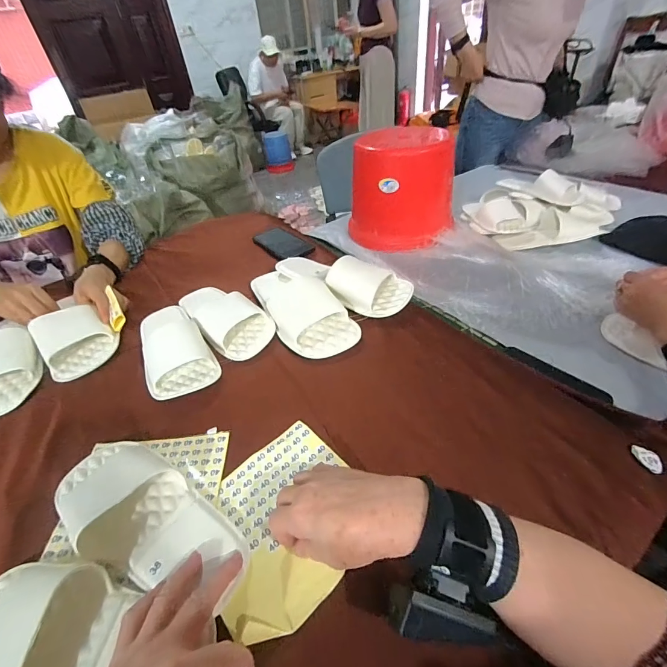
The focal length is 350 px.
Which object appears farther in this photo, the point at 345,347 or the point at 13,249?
the point at 13,249

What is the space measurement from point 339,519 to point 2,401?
53.7cm

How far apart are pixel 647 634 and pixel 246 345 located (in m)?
0.485

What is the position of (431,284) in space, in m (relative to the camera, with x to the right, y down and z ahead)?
(0.219, -0.110, 0.796)

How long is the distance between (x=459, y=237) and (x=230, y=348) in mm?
694

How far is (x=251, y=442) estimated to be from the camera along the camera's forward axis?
43.0 centimetres

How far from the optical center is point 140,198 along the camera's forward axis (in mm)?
1724

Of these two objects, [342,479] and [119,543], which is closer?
[342,479]

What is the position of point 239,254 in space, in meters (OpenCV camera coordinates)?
(-0.218, -0.181, 0.804)

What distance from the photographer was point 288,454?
0.407 meters

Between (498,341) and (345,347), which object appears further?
(498,341)

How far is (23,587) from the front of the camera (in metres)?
0.301

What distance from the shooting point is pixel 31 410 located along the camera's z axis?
1.637ft

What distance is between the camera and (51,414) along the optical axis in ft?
1.609

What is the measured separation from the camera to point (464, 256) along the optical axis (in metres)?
0.871

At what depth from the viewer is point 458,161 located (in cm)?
162.3

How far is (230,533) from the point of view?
33.8 cm

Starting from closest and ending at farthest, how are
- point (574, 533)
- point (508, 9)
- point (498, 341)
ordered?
point (574, 533), point (498, 341), point (508, 9)

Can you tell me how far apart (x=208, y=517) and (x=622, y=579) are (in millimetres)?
342

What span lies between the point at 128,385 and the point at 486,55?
1.610m

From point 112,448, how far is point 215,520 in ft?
0.558

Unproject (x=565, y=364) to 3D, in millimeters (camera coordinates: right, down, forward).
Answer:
(393, 53, 610)

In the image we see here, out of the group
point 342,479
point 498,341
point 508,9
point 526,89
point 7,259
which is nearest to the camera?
point 342,479
